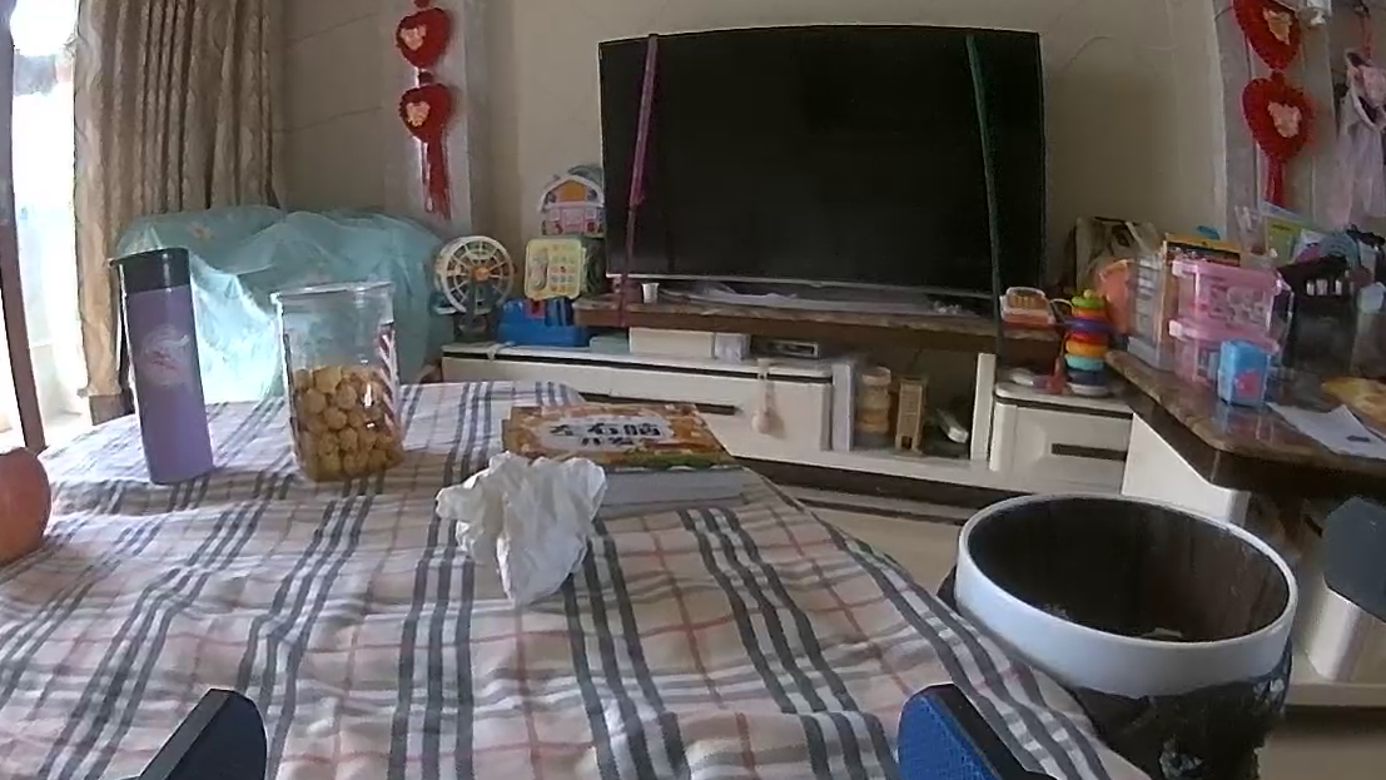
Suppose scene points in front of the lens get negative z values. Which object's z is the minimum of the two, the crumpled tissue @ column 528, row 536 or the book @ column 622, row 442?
the book

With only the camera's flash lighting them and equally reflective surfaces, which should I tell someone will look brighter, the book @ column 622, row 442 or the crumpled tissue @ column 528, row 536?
the crumpled tissue

